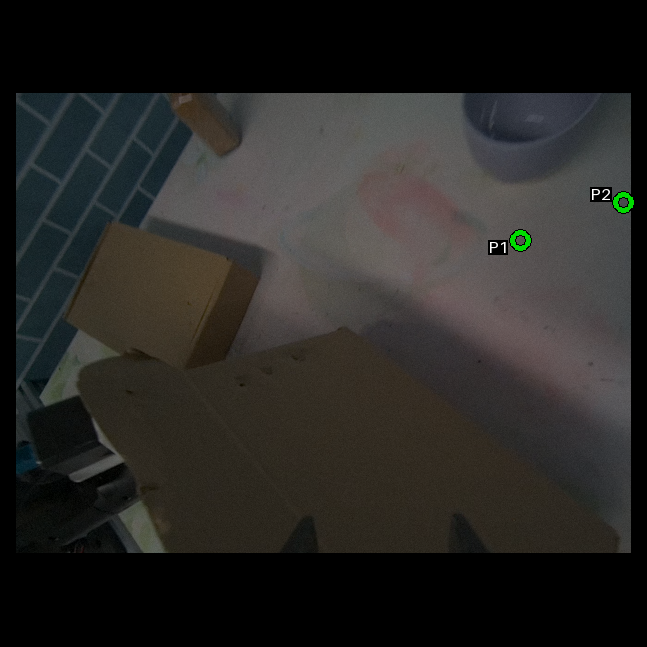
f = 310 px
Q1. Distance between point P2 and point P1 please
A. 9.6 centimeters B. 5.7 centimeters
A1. A

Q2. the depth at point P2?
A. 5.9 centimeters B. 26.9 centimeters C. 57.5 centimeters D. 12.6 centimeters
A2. B

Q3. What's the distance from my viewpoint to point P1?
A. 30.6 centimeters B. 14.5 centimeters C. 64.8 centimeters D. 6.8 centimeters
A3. A

